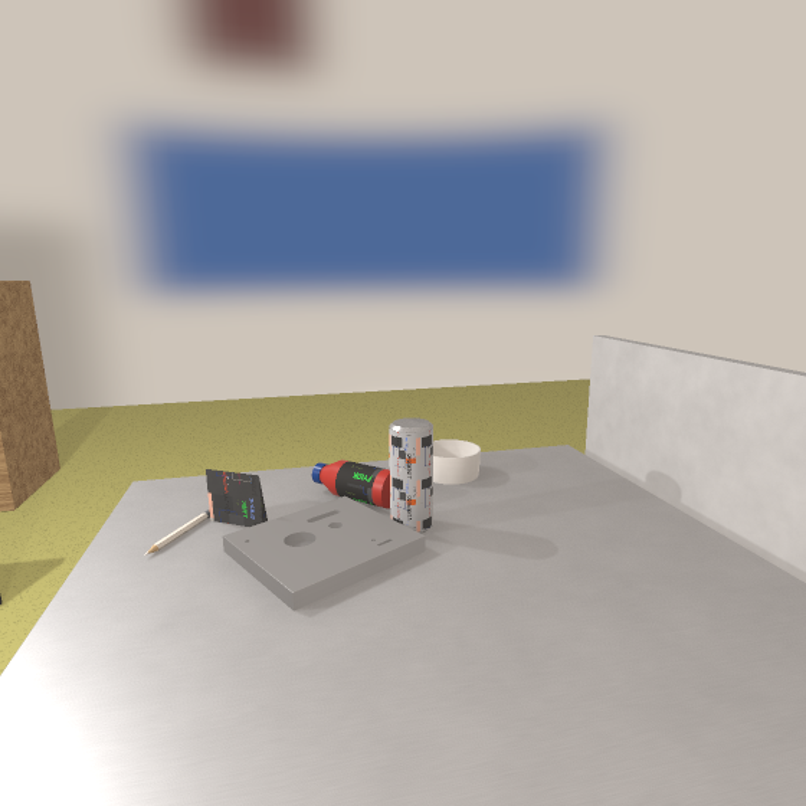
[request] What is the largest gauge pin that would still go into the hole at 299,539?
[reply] approx. 1.4 in
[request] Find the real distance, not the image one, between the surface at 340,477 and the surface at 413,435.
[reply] approx. 6.6 in
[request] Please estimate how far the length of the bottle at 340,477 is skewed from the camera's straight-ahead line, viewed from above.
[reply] approx. 58 degrees
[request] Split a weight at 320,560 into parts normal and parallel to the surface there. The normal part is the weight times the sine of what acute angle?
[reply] approx. 90 degrees
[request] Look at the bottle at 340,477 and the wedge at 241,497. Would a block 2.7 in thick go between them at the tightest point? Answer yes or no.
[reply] yes
